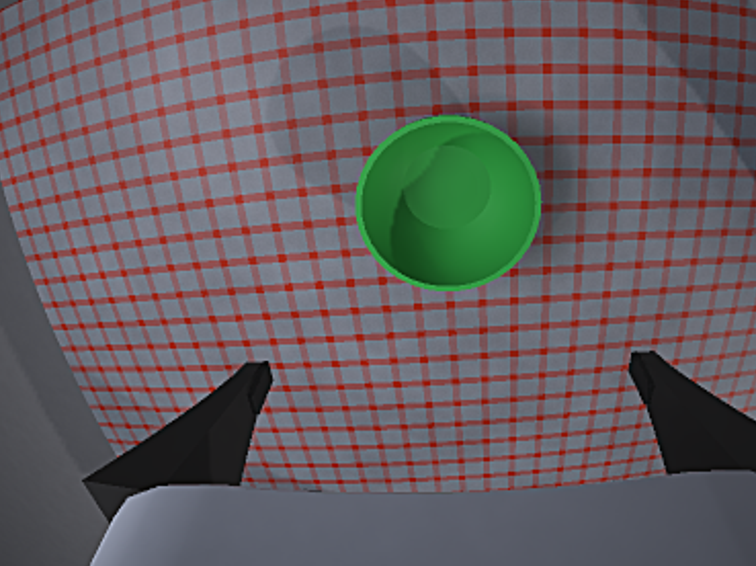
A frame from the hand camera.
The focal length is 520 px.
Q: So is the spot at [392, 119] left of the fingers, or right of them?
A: left
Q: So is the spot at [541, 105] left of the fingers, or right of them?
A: right
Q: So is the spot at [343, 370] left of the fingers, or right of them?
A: left
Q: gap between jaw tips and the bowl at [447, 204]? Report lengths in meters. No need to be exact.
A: 0.17 m
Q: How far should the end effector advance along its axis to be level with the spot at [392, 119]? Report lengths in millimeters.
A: 172 mm
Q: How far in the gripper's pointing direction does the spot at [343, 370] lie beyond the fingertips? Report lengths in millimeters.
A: 173 mm
